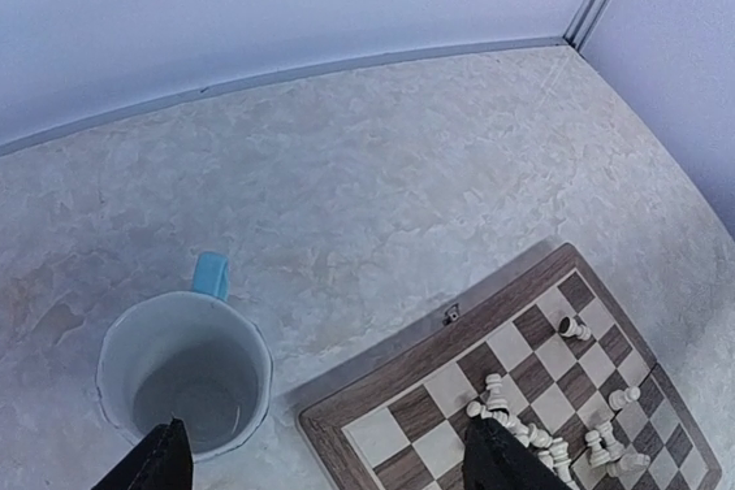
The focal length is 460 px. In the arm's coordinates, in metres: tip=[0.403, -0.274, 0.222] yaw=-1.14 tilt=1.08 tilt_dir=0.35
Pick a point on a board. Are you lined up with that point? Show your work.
Board: at (387, 436)
Where the gripper would land if it went straight down: (277, 485)
Gap right in the picture ≈ 0.068 m
Gap up in the picture ≈ 0.030 m
Picture right, in the arm's axes = (cos(yaw), sin(yaw)) = (cos(-1.14), sin(-1.14)) = (0.418, -0.909)
Picture up, in the arm's axes = (-sin(yaw), cos(yaw)) = (0.909, 0.418)
Move = gap right × picture right + gap up × picture up = 0.068 × (0.418, -0.909) + 0.030 × (0.909, 0.418) = (0.056, -0.049) m
Goal = tip + move = (0.403, -0.274) + (0.056, -0.049) = (0.459, -0.323) m
Distance to move = √(0.056² + (-0.049)²) = 0.074 m
Lined up (within 0.02 m)? 0.074 ≥ 0.02, so no
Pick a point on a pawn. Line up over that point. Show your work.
Pawn: at (621, 399)
Where the gripper would land if it went straight down: (277, 485)
Gap right in the picture ≈ 0.261 m
Gap up in the picture ≈ 0.035 m
Picture right, in the arm's axes = (cos(yaw), sin(yaw)) = (cos(-1.14), sin(-1.14)) = (0.418, -0.909)
Picture up, in the arm's axes = (-sin(yaw), cos(yaw)) = (0.909, 0.418)
Move = gap right × picture right + gap up × picture up = 0.261 × (0.418, -0.909) + 0.035 × (0.909, 0.418) = (0.141, -0.223) m
Goal = tip + move = (0.403, -0.274) + (0.141, -0.223) = (0.544, -0.497) m
Distance to move = √(0.141² + (-0.223)²) = 0.264 m
Lined up before moving (within 0.02 m)? 0.264 ≥ 0.02, so no
